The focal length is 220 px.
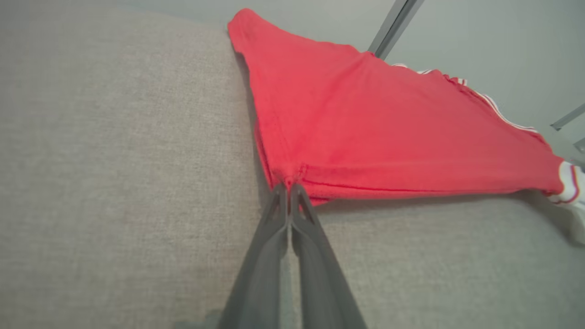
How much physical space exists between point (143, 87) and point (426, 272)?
24.2 cm

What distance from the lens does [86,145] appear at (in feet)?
0.413

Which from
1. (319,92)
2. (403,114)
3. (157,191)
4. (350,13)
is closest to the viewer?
(157,191)

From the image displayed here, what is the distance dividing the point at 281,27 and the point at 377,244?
0.550 meters

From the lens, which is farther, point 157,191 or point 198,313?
point 157,191

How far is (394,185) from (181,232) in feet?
0.486

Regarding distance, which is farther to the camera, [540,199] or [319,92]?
[540,199]

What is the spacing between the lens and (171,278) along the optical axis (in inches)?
4.14

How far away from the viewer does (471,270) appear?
16.3cm

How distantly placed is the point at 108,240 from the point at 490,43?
3.060 ft

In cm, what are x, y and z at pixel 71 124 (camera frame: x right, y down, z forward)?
(-13.5, -3.1, 13.0)

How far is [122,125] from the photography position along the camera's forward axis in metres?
0.140

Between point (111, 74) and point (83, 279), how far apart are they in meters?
0.146

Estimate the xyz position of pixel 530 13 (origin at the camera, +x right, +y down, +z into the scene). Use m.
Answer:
(0.640, -0.436, 0.552)

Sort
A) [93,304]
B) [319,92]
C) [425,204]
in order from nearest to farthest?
[93,304] < [425,204] < [319,92]

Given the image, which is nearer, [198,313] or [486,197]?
[198,313]

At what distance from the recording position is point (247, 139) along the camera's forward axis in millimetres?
163

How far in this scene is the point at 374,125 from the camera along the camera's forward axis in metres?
0.211

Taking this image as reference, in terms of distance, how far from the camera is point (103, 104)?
5.68 inches

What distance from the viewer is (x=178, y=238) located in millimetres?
115

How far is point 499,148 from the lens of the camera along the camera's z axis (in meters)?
0.259

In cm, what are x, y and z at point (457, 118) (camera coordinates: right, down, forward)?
(20.8, -7.1, 27.8)

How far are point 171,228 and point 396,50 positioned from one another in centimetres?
72.1
